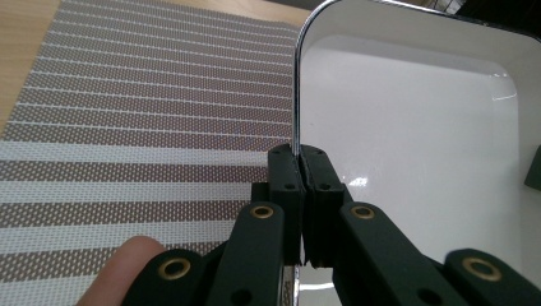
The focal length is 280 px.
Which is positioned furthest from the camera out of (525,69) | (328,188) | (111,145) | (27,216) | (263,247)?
(525,69)

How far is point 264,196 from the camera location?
8.3cm

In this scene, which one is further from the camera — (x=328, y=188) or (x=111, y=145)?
(x=111, y=145)

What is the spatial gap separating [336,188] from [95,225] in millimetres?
117

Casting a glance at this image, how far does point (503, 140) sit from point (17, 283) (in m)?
0.267

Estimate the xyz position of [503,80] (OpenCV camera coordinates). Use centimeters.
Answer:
(16.0, -4.9, 18.8)

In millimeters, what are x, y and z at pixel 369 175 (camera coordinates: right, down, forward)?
(55, 12, 151)

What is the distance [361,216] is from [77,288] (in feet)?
0.402

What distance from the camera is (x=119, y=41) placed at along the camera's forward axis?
0.196 metres

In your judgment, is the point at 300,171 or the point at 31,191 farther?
the point at 31,191

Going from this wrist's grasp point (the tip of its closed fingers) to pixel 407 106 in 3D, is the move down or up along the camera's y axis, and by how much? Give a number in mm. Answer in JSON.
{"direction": "up", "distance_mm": 35}

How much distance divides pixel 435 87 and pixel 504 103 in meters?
0.050

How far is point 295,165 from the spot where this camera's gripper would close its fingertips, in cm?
1.9

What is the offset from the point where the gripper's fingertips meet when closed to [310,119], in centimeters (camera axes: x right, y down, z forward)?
(1.2, -2.5, 4.0)

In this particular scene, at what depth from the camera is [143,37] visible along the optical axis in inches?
8.07

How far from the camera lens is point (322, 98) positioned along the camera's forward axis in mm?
160

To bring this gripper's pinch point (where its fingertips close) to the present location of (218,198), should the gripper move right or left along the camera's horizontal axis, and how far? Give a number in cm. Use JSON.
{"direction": "left", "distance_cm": 3.9}

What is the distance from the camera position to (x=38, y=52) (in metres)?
0.171

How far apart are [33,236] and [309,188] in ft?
0.414

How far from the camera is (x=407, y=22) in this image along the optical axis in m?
0.161

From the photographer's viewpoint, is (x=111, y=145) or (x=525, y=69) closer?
(x=111, y=145)

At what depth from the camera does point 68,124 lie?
0.153 m

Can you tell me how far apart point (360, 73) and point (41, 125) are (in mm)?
184

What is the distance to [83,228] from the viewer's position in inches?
5.07

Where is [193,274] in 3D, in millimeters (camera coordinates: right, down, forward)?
(-15, 24, 54)

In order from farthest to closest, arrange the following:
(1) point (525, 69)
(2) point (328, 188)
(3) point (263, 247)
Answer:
(1) point (525, 69)
(2) point (328, 188)
(3) point (263, 247)

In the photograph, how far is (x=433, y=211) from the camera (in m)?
0.155
